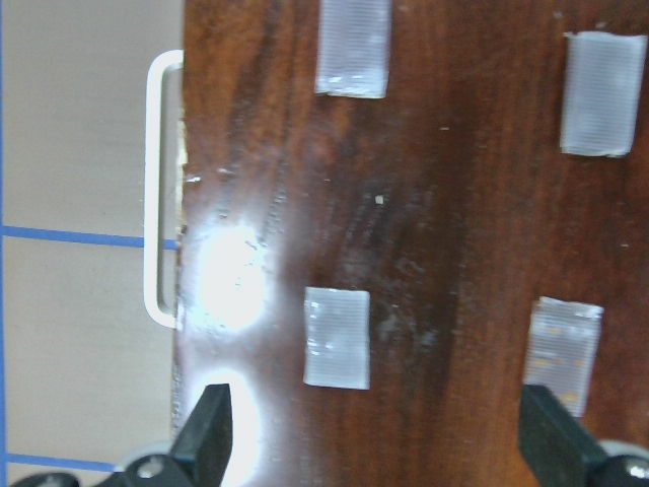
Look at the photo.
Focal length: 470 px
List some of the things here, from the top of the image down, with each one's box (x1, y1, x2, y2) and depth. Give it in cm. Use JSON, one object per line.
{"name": "clear tape strip", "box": [315, 0, 391, 98], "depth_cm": 22.7}
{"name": "clear tape strip", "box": [560, 31, 647, 157], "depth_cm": 22.6}
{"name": "clear tape strip", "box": [304, 287, 369, 390], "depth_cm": 24.2}
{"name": "clear tape strip", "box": [523, 297, 603, 417], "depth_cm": 24.2}

